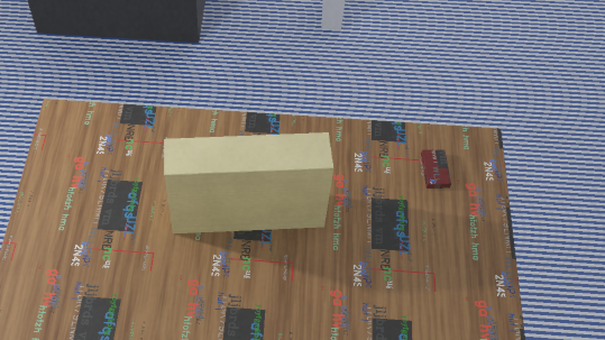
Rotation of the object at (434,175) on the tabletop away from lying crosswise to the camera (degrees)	87
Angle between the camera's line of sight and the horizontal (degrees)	53
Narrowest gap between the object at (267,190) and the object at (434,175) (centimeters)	16.0
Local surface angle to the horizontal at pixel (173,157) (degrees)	0
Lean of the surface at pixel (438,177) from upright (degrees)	89
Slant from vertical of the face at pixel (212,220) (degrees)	0
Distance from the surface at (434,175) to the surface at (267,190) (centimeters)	28.4
